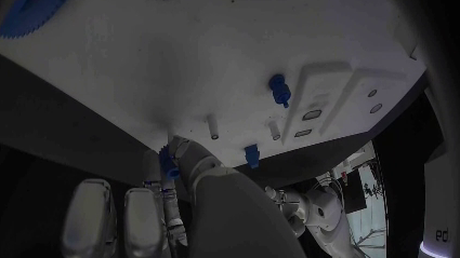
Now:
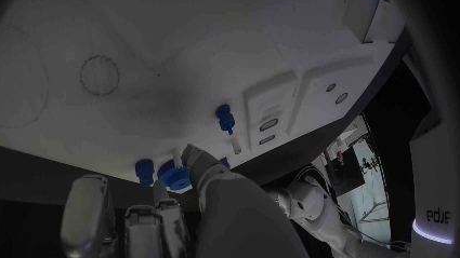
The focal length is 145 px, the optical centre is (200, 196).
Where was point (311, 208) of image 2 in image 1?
[330, 218]
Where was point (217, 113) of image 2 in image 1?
[270, 83]
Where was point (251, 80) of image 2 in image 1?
[313, 56]
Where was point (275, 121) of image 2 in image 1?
[318, 113]
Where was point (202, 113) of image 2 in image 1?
[257, 78]
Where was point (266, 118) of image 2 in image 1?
[313, 106]
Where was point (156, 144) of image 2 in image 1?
[195, 100]
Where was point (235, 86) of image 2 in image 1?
[297, 57]
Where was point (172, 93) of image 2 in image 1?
[237, 34]
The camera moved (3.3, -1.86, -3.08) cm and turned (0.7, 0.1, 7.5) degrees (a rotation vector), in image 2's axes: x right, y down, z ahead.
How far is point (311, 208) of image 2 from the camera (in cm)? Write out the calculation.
Same point in image 1: (330, 218)
Lens distortion: too large to triangulate
Depth ≈ 30.7 cm
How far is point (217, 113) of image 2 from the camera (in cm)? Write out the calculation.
Same point in image 1: (270, 83)
Lens distortion: too large to triangulate
Depth ≈ 13.1 cm
